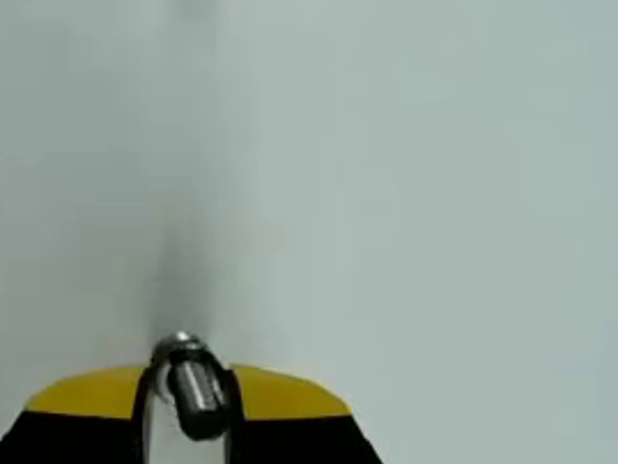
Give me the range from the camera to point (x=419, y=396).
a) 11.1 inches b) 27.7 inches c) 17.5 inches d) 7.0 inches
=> d
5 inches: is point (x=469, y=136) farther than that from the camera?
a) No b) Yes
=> b
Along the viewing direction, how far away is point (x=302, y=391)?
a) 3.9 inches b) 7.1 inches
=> a
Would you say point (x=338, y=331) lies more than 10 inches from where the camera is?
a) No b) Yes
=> a
